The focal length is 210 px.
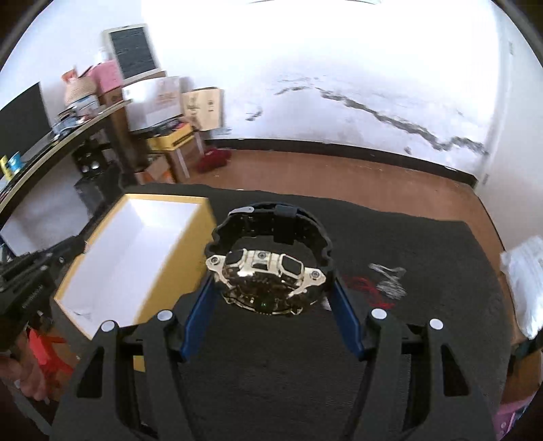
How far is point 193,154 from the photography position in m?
1.45

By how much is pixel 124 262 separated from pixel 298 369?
0.43 metres

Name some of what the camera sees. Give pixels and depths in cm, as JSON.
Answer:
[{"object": "chunky watch", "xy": [266, 271], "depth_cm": 8.3}]

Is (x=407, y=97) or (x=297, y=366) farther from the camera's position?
(x=407, y=97)

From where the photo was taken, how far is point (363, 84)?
3.540ft

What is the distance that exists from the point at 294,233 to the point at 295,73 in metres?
1.47

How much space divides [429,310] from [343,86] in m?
1.40

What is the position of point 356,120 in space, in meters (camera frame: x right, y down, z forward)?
(0.596, -0.727, 1.285)

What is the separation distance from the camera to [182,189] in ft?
1.93

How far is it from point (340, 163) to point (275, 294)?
60.10 inches

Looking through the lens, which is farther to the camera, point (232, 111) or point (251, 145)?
point (251, 145)

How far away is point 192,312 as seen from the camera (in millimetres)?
78

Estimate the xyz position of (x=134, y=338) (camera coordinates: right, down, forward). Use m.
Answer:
(-0.056, 0.047, 0.060)

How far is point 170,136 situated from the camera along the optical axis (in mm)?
1161

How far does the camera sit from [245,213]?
0.12m

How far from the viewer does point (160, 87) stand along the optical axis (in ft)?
3.37

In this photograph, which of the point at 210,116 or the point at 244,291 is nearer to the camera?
the point at 244,291

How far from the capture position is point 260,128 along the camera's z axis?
1.54m
